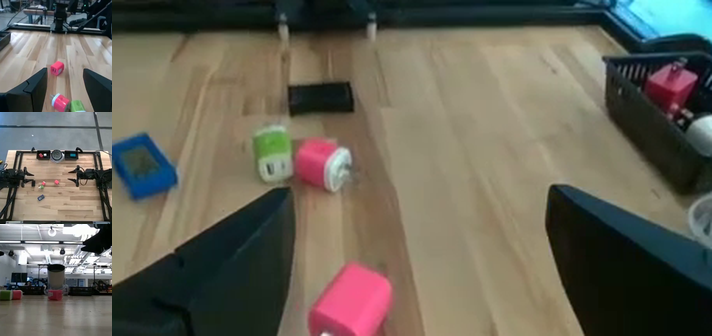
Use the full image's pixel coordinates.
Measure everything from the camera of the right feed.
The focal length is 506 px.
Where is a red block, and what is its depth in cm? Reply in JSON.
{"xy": [671, 86], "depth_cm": 43.8}
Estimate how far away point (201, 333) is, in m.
0.061
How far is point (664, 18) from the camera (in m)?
2.837
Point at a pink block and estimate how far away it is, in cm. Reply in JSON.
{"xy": [351, 305], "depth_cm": 27.3}
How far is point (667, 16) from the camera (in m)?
2.858
